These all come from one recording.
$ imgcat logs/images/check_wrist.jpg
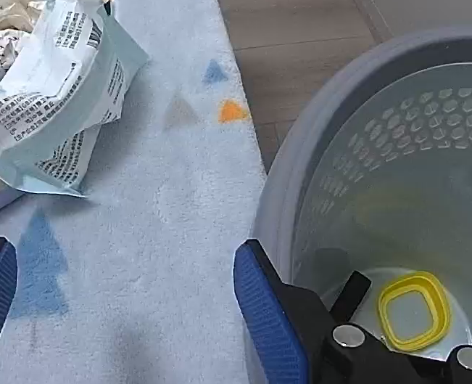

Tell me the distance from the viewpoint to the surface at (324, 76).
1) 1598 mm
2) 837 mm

2

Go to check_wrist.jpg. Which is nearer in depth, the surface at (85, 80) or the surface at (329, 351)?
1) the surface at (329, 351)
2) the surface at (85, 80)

1

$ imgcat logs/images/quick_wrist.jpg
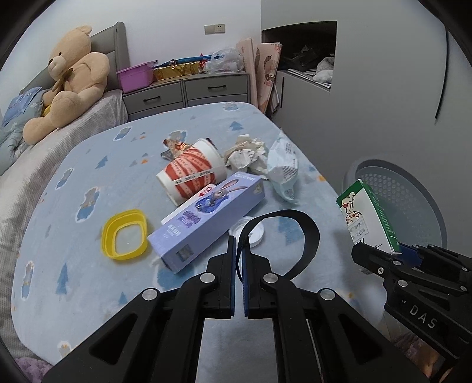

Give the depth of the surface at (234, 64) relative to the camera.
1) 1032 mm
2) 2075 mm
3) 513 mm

1

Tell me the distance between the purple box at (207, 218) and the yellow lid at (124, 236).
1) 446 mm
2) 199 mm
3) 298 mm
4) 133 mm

4

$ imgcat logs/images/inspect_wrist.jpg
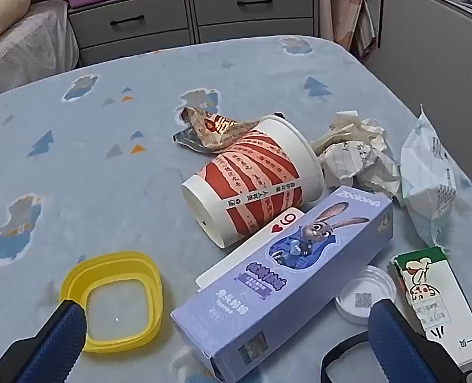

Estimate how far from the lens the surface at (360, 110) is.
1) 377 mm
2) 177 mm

1

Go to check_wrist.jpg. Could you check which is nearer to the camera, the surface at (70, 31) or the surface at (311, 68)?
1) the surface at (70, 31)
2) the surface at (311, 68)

1

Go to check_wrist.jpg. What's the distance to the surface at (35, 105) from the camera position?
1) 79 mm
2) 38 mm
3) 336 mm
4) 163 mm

4

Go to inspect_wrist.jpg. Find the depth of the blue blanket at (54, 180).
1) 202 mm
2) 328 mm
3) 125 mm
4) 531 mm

2

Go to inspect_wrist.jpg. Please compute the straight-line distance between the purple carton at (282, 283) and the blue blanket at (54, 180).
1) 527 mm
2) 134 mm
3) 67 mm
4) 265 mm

4

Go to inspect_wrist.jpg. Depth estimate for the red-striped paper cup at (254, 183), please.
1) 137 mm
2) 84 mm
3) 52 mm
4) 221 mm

4

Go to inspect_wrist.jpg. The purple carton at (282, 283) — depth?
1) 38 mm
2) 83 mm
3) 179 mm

3

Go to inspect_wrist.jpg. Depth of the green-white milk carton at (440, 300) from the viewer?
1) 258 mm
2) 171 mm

2

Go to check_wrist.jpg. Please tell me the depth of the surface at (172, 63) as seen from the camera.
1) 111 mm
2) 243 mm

2

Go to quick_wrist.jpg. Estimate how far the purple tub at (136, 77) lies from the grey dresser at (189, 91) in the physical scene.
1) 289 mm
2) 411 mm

2

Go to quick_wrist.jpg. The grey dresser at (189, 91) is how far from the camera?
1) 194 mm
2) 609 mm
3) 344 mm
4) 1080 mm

4

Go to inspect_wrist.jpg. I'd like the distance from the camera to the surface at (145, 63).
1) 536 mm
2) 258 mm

1

